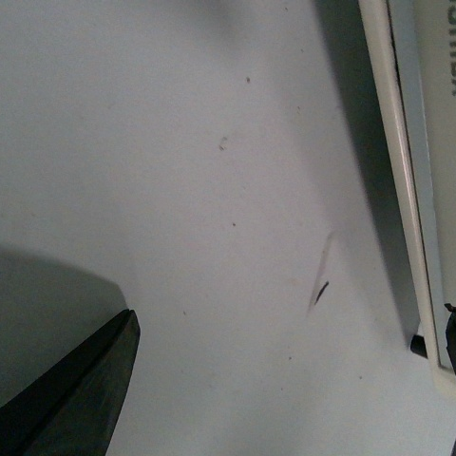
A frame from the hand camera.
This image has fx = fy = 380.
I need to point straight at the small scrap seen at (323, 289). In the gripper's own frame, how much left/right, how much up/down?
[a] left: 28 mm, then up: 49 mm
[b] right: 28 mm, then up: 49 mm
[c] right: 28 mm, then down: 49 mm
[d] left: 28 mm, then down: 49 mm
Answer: [c] right: 28 mm, then down: 49 mm
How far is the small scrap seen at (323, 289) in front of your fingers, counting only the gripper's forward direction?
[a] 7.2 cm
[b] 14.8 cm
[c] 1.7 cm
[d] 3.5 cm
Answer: [a] 7.2 cm
